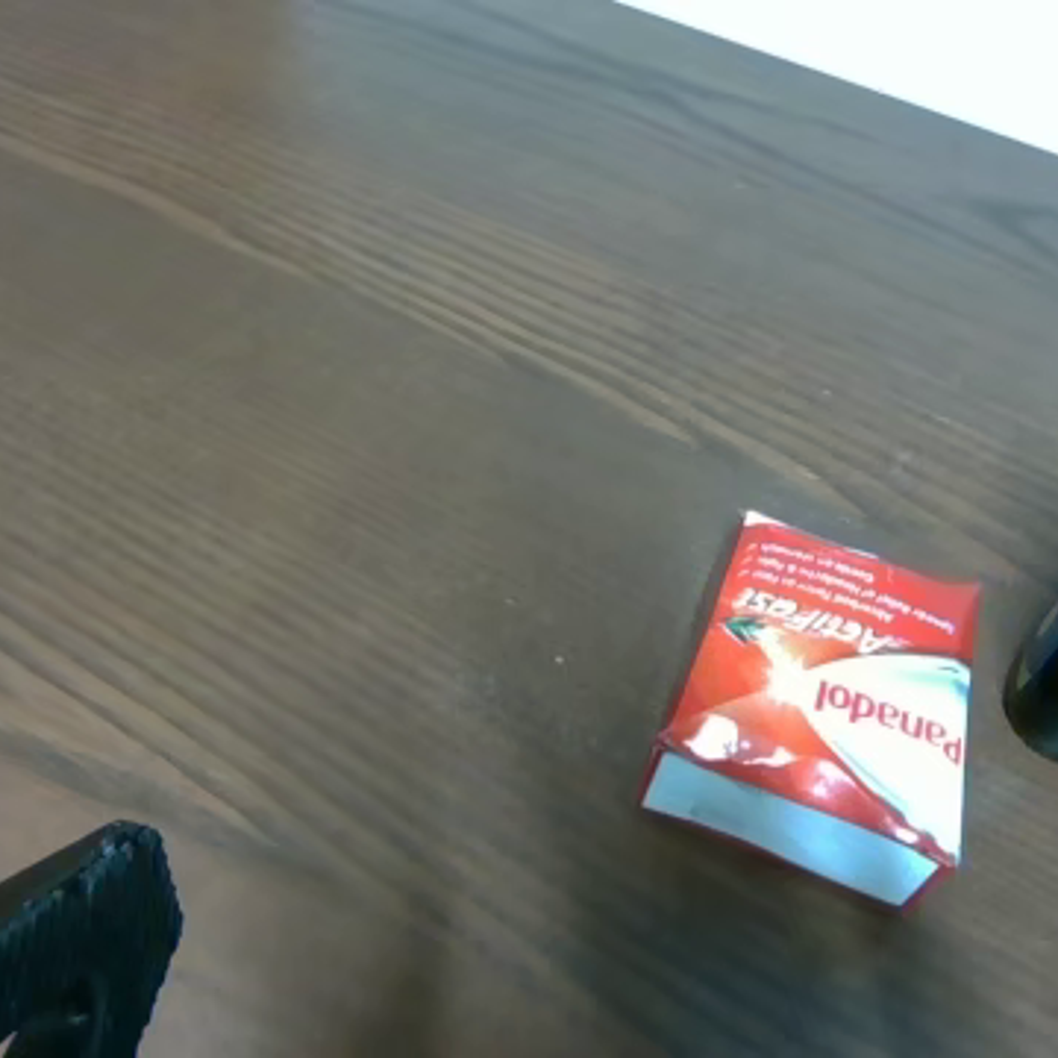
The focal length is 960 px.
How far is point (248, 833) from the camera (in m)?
0.221
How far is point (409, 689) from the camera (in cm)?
25.2
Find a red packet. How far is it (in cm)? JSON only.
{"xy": [809, 759], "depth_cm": 21.9}
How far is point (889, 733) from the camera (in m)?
0.225
